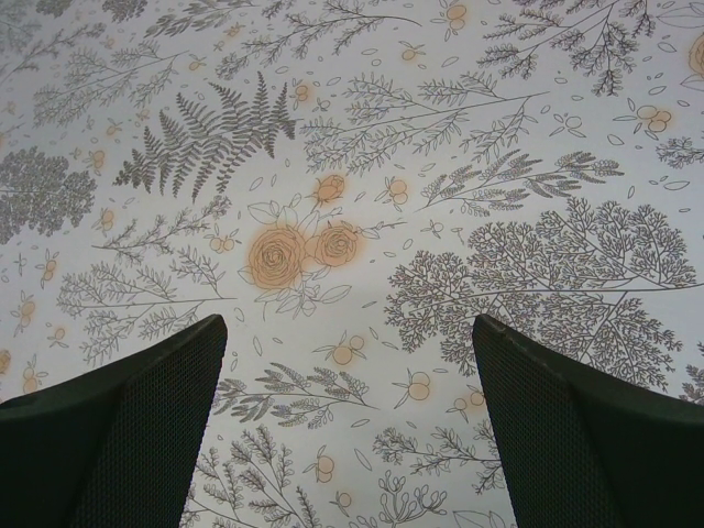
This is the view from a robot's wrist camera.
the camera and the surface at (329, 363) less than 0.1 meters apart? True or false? False
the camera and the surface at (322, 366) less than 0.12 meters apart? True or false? False
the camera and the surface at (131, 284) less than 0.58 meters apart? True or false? True
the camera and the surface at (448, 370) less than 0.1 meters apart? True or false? False
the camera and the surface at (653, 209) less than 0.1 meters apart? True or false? False
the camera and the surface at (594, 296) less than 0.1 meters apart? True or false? False
